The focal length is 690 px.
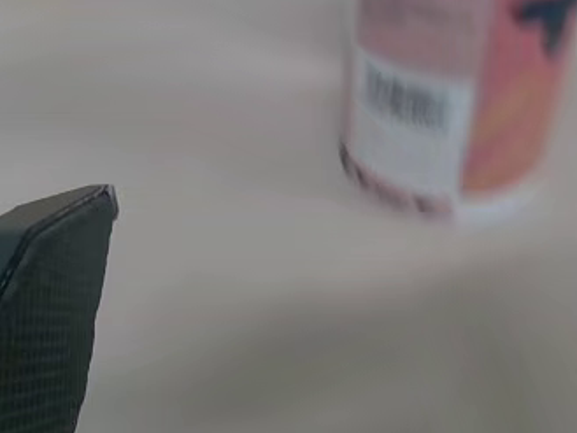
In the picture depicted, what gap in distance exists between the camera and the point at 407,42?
168 mm

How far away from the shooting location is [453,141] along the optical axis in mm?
179

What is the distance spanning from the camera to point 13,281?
7.0 centimetres

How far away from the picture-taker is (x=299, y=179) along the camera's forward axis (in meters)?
0.220

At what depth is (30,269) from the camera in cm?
7.3

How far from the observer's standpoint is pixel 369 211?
0.686 feet

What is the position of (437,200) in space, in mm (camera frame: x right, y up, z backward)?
(42, 4, -192)

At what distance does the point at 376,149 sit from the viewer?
0.193 metres

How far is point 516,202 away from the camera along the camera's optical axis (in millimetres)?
199

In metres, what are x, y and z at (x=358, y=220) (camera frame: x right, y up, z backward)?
(0.021, -0.001, -0.206)

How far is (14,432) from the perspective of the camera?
0.069 m
